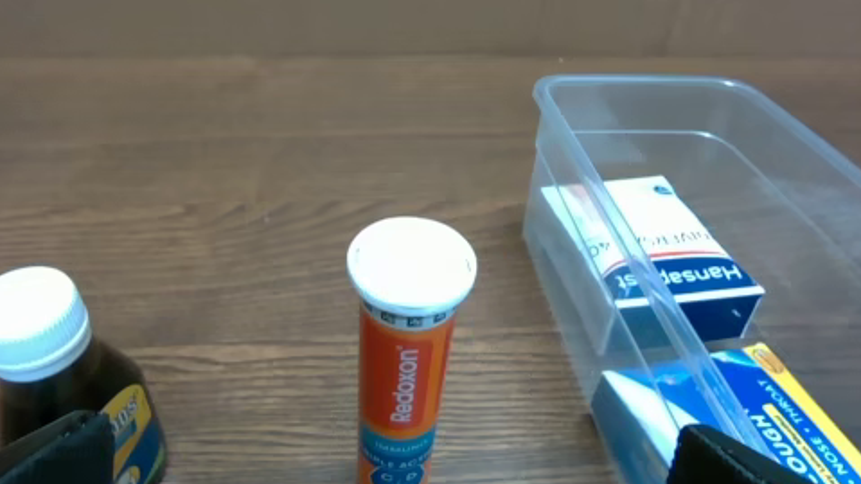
Sharing only one half of the picture, left or right, which half would mostly show the white cap at <26, 315>?
Left

Would the white cap at <26, 315> be on the right or left hand side of a person facing the camera head-on?
Right

